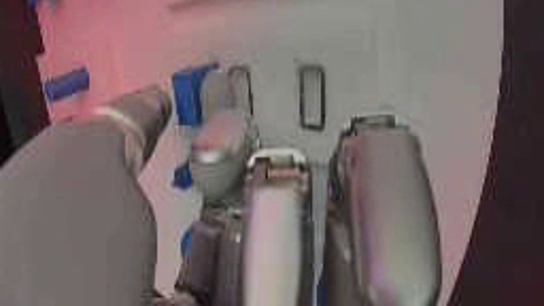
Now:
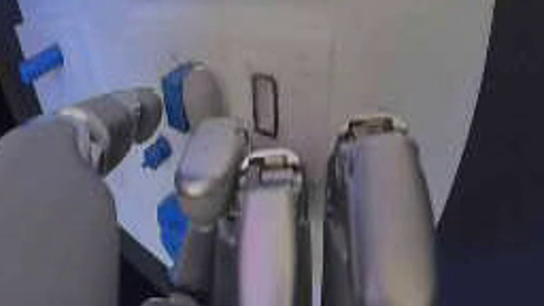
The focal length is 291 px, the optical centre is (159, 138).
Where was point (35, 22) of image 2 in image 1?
[61, 46]
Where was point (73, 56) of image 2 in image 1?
[100, 77]
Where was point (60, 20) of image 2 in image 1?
[90, 42]
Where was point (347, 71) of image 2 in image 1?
[385, 56]
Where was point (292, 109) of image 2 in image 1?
[336, 99]
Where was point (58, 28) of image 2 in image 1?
[87, 50]
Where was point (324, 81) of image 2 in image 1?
[366, 67]
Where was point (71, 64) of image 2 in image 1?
[97, 86]
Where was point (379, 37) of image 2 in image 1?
[411, 20]
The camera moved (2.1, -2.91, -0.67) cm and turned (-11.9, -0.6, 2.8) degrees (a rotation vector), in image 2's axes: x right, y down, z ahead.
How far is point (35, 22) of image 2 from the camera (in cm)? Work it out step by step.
Same point in image 1: (61, 46)
Lens distortion: too large to triangulate
Depth by eye ≈ 26.1 cm
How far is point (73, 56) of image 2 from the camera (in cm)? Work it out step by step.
Same point in image 1: (100, 77)
Lens distortion: too large to triangulate
Depth by eye ≈ 22.9 cm
